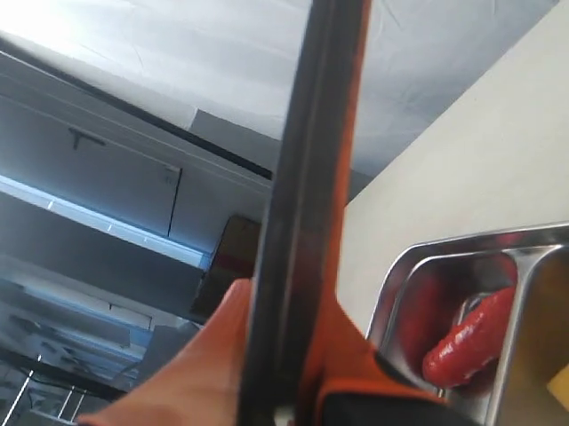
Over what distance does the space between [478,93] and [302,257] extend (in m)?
0.47

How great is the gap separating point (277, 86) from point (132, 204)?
162.3 cm

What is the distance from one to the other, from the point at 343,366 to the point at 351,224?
65.6cm

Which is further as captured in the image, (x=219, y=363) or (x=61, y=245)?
(x=61, y=245)

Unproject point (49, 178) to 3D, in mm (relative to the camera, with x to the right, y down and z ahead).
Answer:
(-1149, -77, 2172)

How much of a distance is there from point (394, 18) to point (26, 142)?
186.6 cm

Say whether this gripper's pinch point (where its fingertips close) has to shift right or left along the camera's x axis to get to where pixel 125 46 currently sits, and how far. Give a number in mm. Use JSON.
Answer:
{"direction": "left", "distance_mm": 269}

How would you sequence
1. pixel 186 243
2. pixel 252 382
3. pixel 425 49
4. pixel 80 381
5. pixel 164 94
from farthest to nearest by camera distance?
pixel 186 243
pixel 80 381
pixel 164 94
pixel 425 49
pixel 252 382

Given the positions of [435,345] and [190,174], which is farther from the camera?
[190,174]

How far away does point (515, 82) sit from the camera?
1.356ft

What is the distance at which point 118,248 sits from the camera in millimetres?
2543

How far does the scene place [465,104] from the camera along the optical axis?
496mm

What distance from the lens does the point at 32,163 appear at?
2.09m

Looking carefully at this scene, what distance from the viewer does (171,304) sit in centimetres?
317.9

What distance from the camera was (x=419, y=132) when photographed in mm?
689

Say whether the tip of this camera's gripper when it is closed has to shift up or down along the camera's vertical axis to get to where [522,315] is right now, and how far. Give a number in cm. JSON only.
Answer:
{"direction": "down", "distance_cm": 2.7}

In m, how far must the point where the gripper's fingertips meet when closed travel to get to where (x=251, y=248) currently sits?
1.73

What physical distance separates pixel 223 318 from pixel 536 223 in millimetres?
285

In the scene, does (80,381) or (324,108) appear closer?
(324,108)

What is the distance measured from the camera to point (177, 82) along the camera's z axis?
79.3 cm

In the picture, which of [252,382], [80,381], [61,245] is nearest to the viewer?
[252,382]

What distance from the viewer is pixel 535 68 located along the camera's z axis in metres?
0.39

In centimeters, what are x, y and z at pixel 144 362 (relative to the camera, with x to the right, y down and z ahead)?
(-58.7, 71.2, 186.7)

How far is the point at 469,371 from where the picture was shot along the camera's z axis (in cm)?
29.0

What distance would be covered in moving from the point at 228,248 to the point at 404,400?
1.78 m

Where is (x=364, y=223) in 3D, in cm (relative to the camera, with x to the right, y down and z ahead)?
(12.3, 4.4, 66.2)

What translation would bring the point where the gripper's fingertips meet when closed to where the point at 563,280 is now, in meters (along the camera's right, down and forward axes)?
(0.134, 0.010, 0.092)
